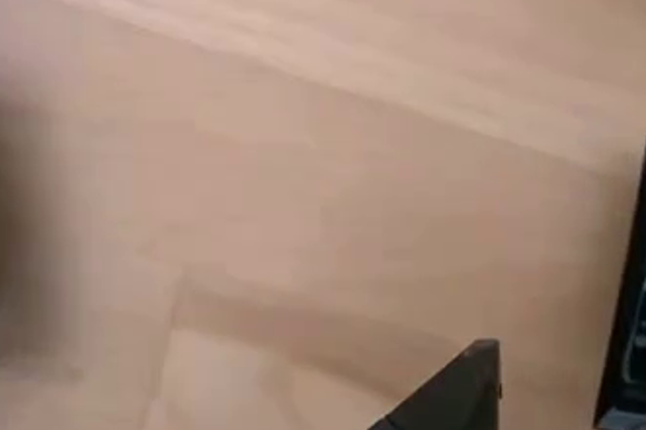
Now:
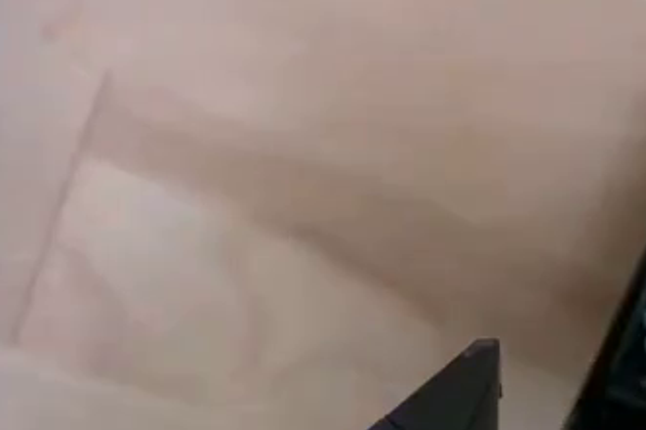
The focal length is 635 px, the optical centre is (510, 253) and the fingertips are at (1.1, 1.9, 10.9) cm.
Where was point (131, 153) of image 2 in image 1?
[208, 322]
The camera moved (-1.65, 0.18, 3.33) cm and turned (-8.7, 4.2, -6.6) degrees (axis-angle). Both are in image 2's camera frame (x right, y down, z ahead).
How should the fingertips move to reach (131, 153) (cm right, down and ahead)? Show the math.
In image 1: (208, 322)
Lens distortion: small
Without the rotation = (208, 322) rotated by (8.7, -4.2, 6.6) degrees = (148, 187)
Disparity in y = 187 - 153 = 34 px
Pixels from centre = 187 - 253 = -66 px
Depth = (focal length * move down - pixels from centre * move ahead) / disparity = (635 * 0.18 - (-66) * 3.33) / 34 = (114.3 - (-219.78)) / 34 = 334.08 / 34 = 9.8 cm
Right of the camera = (x - centre x) * depth / focal length = (131 - 510) * 9.8 / 635 = -5.8 cm
Down from the camera = (y - centre y) * depth / focal length = (153 - 253) * 9.8 / 635 = -1.5 cm
Offset = (right, down, depth) - fingertips = (-5.8, -1.5, 9.8) - (1.1, 1.9, 10.9) = (-6.9, -3.4, -1.1) cm
Would closing now pinch that exact spot? no
